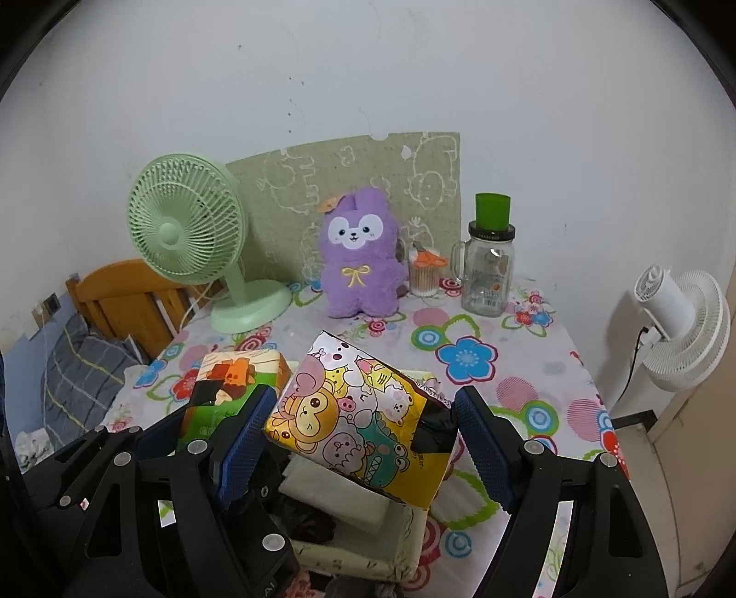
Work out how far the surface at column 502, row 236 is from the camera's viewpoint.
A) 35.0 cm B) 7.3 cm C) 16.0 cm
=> A)
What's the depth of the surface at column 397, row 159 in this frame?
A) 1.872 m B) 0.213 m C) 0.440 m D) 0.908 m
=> C)
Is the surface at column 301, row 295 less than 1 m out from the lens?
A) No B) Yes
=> B)
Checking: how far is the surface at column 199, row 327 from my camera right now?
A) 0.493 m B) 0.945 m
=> A)
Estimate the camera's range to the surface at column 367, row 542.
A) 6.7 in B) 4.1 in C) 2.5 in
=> A)
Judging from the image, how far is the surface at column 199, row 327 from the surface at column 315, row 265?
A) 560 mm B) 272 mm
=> B)
